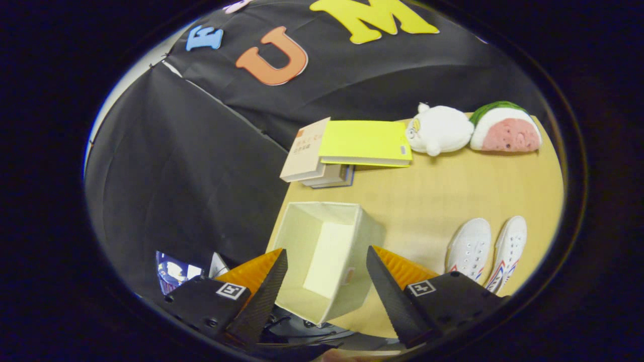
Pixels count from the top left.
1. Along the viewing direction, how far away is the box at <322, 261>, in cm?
about 40.4 cm
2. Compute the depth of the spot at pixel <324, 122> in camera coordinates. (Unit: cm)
about 56.1 cm
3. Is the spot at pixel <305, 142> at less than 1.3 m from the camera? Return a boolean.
true
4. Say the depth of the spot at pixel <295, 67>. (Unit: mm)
about 441 mm
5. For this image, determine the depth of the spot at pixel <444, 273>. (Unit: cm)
about 22.6 cm
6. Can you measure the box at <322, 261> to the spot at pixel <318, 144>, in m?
about 0.401 m
